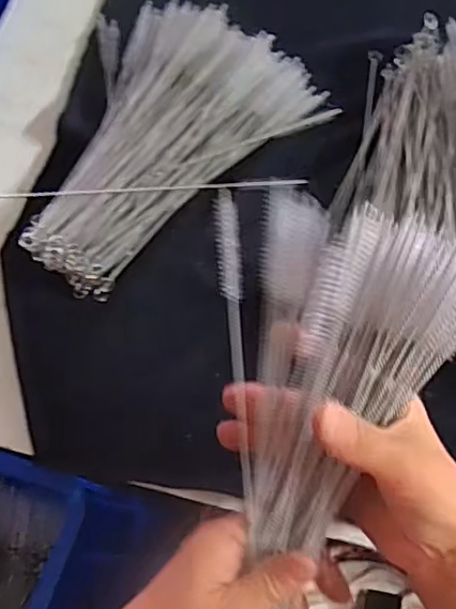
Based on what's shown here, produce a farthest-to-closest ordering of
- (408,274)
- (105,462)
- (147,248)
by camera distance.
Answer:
1. (147,248)
2. (105,462)
3. (408,274)

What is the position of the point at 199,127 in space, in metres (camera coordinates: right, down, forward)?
(-0.021, -0.135, 0.485)

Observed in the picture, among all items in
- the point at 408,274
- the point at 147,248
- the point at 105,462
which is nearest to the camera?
the point at 408,274

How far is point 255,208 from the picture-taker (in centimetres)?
31.7

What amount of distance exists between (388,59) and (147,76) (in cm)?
19.8

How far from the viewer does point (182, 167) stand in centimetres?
48.6

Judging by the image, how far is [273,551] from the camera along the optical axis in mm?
325

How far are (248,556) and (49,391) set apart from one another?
0.20m

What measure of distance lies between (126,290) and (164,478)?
0.14m

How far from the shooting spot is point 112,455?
43.3 cm

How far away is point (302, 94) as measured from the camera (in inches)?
19.79

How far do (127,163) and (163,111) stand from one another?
2.03 inches

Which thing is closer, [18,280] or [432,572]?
[432,572]

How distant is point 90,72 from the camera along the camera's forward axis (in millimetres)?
546

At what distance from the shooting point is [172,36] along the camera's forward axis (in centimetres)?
52.1

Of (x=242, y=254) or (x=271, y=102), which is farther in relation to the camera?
(x=271, y=102)

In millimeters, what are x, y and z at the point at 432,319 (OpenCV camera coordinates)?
(100, 7, 300)

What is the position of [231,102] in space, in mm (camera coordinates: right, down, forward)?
(3, -156, 490)

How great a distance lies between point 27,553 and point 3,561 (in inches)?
1.04

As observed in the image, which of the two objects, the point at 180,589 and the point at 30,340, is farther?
the point at 30,340

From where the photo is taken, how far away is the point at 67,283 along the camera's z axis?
47.3 cm

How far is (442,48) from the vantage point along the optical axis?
0.48 m

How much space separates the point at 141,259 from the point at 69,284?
56 millimetres
